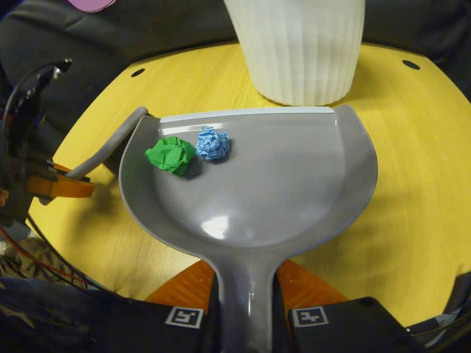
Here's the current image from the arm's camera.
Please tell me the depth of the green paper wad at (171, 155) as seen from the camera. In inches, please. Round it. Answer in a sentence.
The green paper wad at (171, 155) has a depth from the camera of 7 in.

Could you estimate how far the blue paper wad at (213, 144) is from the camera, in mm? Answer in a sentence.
In camera coordinates, the blue paper wad at (213, 144) has a depth of 171 mm.

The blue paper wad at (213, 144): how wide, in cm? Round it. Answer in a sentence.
A grasp on the blue paper wad at (213, 144) requires a jaw opening of about 3 cm.

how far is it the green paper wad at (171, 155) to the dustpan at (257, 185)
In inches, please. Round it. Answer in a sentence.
The vector from the green paper wad at (171, 155) to the dustpan at (257, 185) has a length of 3 in.

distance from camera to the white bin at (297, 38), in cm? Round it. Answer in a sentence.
The white bin at (297, 38) is at a depth of 17 cm.

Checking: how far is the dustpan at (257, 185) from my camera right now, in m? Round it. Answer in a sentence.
The estimated depth of the dustpan at (257, 185) from the camera is 0.16 m.

